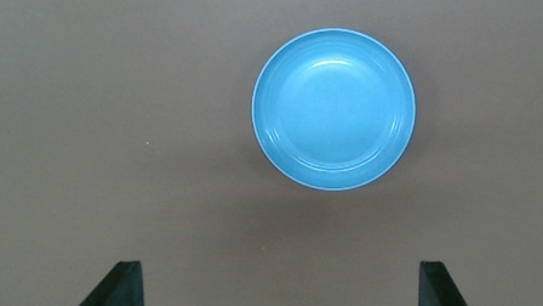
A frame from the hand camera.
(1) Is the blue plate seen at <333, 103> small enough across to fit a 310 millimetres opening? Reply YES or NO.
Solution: YES.
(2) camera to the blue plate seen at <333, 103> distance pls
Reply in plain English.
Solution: 581 millimetres or so.
